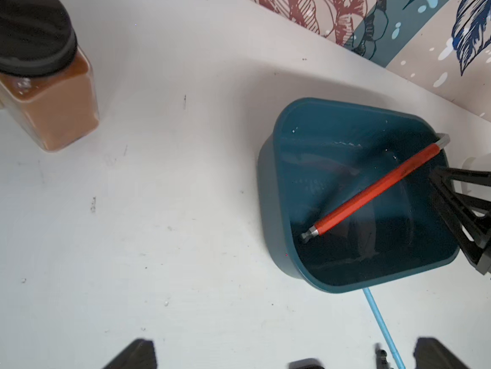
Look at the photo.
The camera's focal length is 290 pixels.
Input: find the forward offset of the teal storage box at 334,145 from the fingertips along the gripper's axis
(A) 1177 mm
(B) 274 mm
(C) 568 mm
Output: (B)
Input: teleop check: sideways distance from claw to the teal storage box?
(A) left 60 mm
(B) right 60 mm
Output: (B)
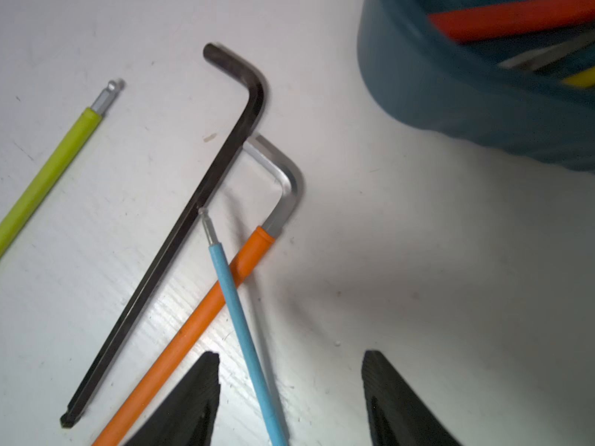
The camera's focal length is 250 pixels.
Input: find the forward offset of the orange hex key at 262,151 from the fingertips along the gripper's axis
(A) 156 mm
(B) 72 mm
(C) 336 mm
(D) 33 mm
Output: (B)
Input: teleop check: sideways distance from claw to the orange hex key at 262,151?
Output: Left 15 mm.
